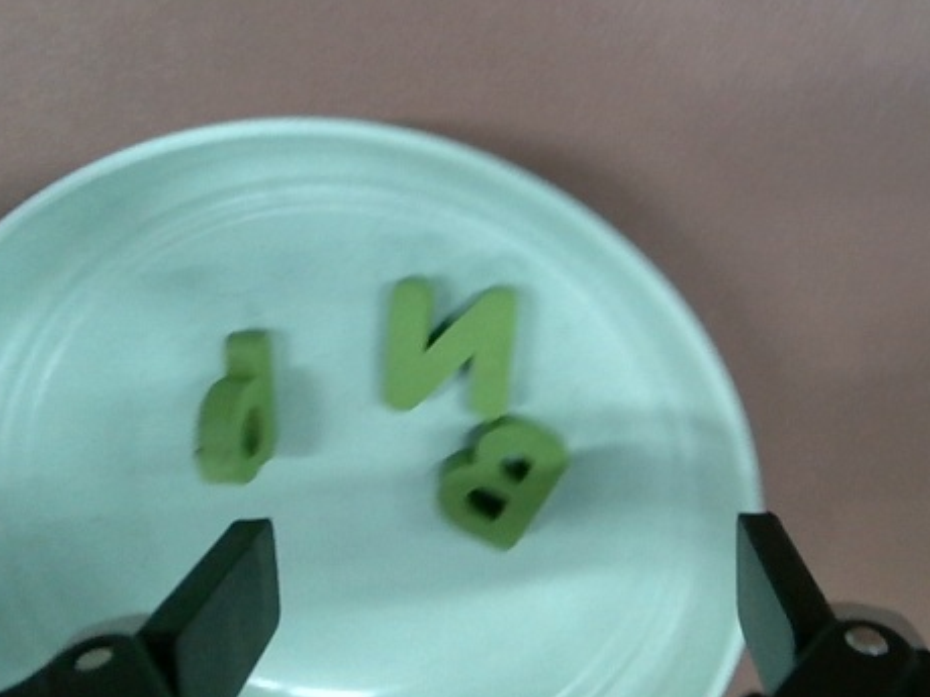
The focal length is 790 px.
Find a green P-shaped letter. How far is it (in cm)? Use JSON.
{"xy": [239, 421], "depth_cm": 17.3}
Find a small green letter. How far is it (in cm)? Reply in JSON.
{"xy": [496, 483], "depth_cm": 18.9}
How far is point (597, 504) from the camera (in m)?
0.20
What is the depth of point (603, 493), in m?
0.20
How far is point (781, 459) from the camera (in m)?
0.20
